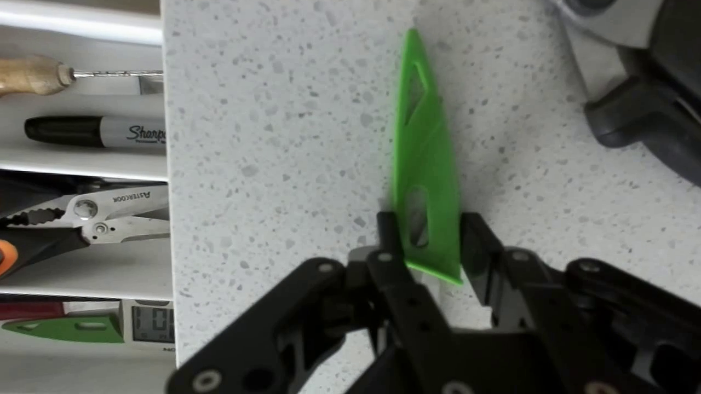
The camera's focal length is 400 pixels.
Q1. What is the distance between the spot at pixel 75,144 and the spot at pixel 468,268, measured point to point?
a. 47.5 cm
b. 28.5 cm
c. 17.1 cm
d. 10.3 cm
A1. b

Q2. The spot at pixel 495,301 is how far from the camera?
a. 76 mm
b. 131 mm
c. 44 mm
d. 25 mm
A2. b

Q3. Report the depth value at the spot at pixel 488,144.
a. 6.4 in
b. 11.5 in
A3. a

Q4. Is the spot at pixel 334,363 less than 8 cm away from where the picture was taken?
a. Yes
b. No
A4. b

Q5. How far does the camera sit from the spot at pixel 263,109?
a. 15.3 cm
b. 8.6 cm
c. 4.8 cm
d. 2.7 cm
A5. a

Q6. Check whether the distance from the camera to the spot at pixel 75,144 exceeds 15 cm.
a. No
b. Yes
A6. b

